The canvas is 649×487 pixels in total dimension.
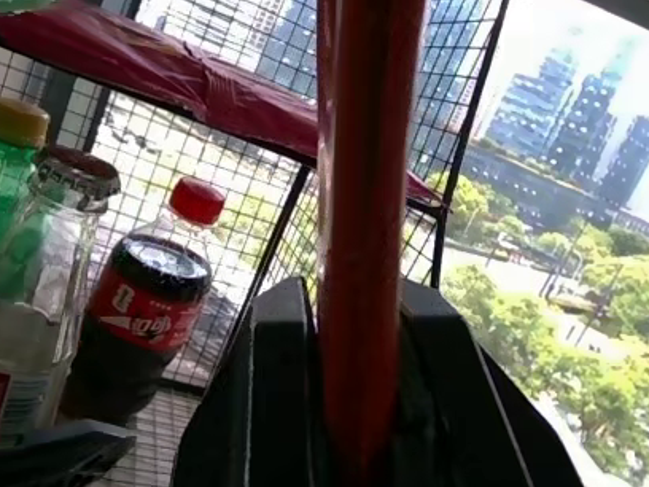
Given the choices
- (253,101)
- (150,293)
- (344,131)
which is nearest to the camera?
(344,131)

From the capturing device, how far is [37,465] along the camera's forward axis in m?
0.205

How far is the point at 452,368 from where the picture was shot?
0.068 meters

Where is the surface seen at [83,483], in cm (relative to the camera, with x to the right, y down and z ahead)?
(-9.1, 9.0, 22.9)

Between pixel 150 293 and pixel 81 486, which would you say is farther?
pixel 150 293

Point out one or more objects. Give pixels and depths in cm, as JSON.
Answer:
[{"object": "red bottle opener", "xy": [366, 142], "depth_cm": 5.8}, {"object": "dark cola bottle", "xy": [132, 317], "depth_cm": 33.6}]

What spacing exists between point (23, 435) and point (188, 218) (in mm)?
150

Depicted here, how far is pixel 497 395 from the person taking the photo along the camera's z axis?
6.6 centimetres

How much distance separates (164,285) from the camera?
33.6 centimetres

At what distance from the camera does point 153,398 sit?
14.64 inches

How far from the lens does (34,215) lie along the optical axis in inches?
8.58

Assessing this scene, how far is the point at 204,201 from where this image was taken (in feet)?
1.122

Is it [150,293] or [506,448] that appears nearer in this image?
[506,448]

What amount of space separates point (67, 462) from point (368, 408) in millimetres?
187

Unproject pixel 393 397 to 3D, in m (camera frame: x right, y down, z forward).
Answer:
(0.007, 0.016, 0.065)

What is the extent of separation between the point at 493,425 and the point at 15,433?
0.696 feet

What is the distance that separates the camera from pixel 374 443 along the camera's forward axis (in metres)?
0.064

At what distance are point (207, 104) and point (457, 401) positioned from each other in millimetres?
157
